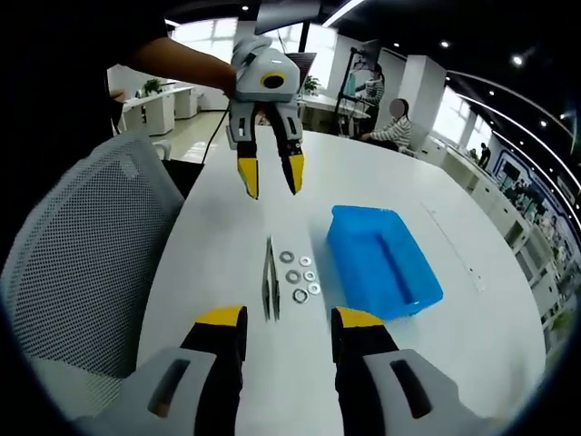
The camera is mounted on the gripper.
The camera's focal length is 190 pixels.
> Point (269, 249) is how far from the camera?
It's roughly 25.8 cm from the lens.
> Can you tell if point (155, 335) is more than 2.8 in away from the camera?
yes
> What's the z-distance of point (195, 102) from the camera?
Around 315.5 cm.
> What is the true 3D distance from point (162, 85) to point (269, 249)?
About 422.2 cm.
